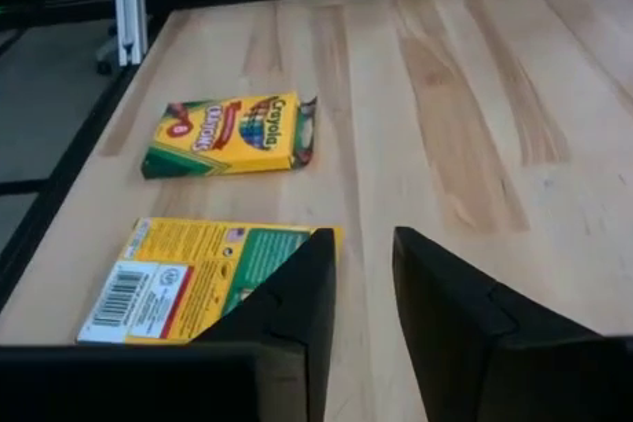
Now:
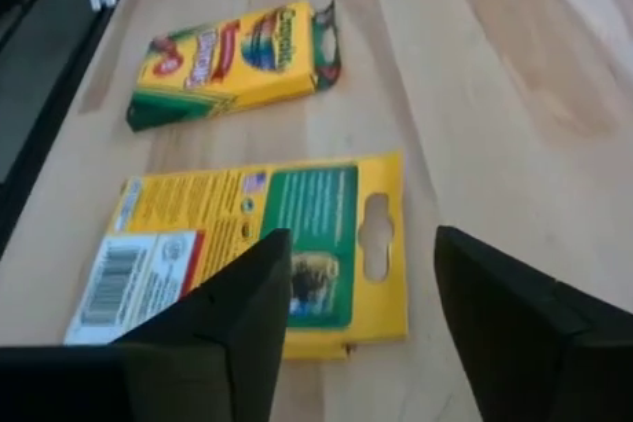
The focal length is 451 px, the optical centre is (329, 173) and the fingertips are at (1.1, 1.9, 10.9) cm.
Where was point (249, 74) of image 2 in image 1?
[243, 148]
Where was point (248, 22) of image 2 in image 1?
[247, 104]
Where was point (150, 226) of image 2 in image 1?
[153, 257]
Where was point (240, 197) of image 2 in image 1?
[223, 244]
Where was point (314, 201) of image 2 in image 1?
[276, 255]
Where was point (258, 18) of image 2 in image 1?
[255, 103]
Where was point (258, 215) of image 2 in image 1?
[234, 260]
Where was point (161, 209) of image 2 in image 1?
[163, 245]
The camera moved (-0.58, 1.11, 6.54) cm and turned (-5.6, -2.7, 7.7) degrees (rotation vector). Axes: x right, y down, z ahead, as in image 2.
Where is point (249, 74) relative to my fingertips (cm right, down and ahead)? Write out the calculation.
In image 1: (243, 148)
Lens distortion: small
Corrected for the turn = (243, 148) rotated by (5.6, 2.7, -7.7) degrees = (259, 114)
Disparity in y = 114 - 74 = 40 px
Pixels from centre = 114 - 173 = -59 px
Depth = (focal length * move down - pixels from centre * move ahead) / disparity = (451 * 1.11 - (-59) * 6.54) / 40 = (500.61 - (-385.86)) / 40 = 886.47 / 40 = 22.2 cm
Right of the camera = (x - centre x) * depth / focal length = (249 - 329) * 22.2 / 451 = -3.9 cm
Down from the camera = (y - centre y) * depth / focal length = (74 - 173) * 22.2 / 451 = -4.9 cm
Offset = (right, down, depth) - fingertips = (-3.9, -4.9, 22.2) - (1.1, 1.9, 10.9) = (-5.0, -6.8, 11.3) cm
Between the fingers? no
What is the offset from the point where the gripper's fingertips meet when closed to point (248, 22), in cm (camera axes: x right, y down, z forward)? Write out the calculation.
In image 1: (247, 104)
Lens distortion: small
Corrected for the turn = (247, 104) rotated by (5.6, 2.7, -7.7) degrees = (256, 69)
Disparity in y = 69 - 22 = 47 px
Pixels from centre = 69 - 173 = -104 px
Depth = (focal length * move down - pixels from centre * move ahead) / disparity = (451 * 1.11 - (-104) * 6.54) / 47 = (500.61 - (-680.16)) / 47 = 1180.77 / 47 = 25.1 cm
Right of the camera = (x - centre x) * depth / focal length = (248 - 329) * 25.1 / 451 = -4.5 cm
Down from the camera = (y - centre y) * depth / focal length = (22 - 173) * 25.1 / 451 = -8.4 cm
Offset = (right, down, depth) - fingertips = (-4.5, -8.4, 25.1) - (1.1, 1.9, 10.9) = (-5.6, -10.3, 14.2) cm
Between the fingers? no
